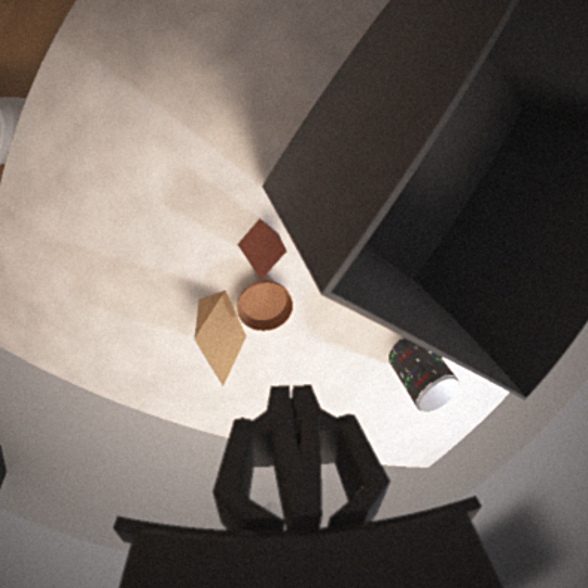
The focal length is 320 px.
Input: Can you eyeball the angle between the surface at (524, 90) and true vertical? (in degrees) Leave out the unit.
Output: 1
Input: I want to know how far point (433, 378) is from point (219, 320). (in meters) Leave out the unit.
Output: 0.293
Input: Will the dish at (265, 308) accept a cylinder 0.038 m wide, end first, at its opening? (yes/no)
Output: yes
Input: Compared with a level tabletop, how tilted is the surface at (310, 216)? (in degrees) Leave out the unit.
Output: 90
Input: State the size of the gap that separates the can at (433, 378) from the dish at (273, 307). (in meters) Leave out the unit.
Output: 0.191
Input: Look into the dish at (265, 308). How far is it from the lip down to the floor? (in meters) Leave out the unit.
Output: 0.017
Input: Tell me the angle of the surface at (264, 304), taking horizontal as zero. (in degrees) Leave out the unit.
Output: 0
